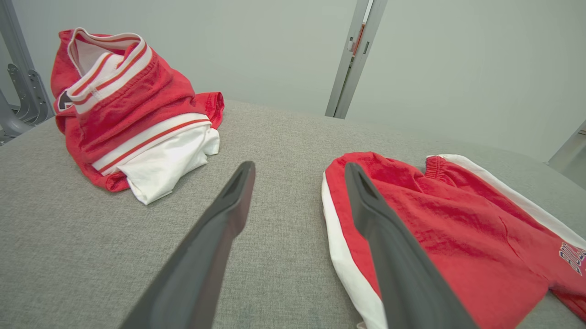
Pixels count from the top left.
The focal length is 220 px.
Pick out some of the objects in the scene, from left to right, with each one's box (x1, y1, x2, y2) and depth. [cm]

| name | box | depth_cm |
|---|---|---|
| red and white jacket | [51, 28, 224, 204] | 21.0 |
| red and white jacket | [322, 152, 586, 329] | 20.0 |

